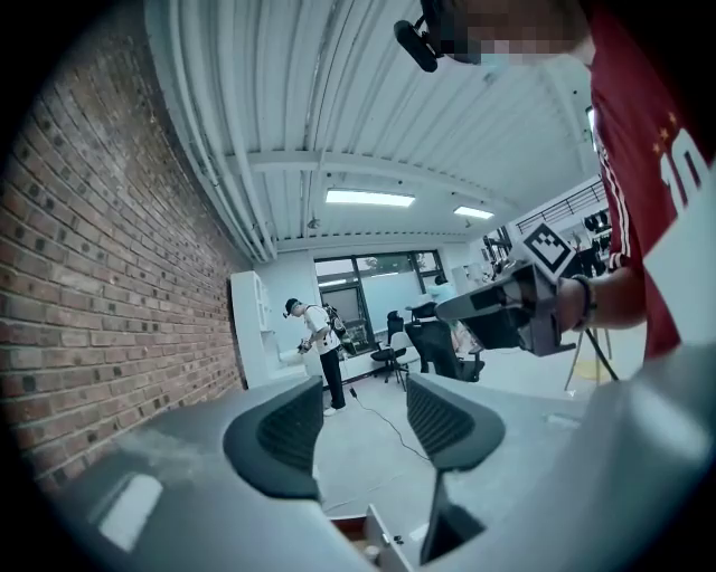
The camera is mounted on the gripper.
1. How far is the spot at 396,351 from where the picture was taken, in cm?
258.9 centimetres.
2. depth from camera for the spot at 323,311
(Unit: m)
2.055 metres.
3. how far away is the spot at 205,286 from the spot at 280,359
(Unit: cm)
154.0 centimetres.
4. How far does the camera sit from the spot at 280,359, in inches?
87.0 inches.
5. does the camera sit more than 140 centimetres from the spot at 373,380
Yes.
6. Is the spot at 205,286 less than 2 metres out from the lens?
Yes.
